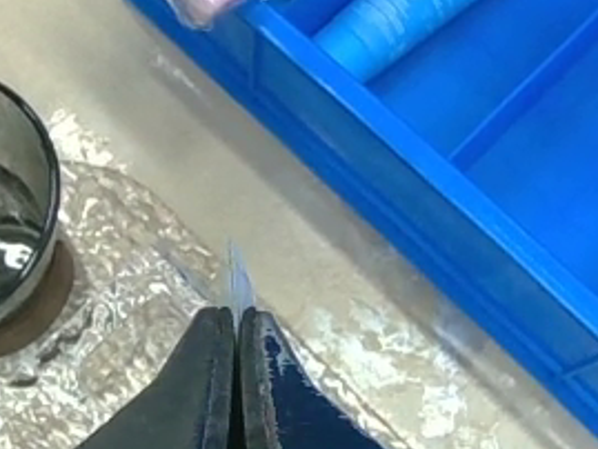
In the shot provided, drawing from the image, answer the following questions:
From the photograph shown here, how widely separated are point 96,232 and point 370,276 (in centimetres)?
11.2

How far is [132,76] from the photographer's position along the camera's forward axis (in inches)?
14.82

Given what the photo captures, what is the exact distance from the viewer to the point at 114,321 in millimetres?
341

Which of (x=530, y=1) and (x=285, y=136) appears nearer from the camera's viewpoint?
(x=285, y=136)

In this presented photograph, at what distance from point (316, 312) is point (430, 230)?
0.193ft

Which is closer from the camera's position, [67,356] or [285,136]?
[67,356]

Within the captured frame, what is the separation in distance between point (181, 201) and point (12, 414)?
107mm

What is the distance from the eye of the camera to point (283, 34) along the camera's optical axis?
29.1cm

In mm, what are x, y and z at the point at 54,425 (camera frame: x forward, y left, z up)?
(326, 93, -76)

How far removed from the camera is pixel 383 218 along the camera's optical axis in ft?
1.134

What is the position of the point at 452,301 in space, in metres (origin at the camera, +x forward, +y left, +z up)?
(0.348, -0.060, -0.030)

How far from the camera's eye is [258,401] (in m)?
0.101

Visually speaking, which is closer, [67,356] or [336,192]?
[67,356]

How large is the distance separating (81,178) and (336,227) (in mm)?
108

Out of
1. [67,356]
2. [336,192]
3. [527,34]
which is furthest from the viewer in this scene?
[527,34]

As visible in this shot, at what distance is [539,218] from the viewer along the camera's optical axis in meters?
0.362

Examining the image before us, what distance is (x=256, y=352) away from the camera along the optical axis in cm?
11.9

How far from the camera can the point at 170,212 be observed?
1.172ft

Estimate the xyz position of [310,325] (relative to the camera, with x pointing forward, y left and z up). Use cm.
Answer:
(34.7, -0.4, -4.0)

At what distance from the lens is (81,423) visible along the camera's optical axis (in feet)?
1.073

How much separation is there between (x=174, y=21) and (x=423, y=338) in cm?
16.7

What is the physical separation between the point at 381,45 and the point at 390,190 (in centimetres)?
6.8

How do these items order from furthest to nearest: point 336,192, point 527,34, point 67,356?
1. point 527,34
2. point 336,192
3. point 67,356
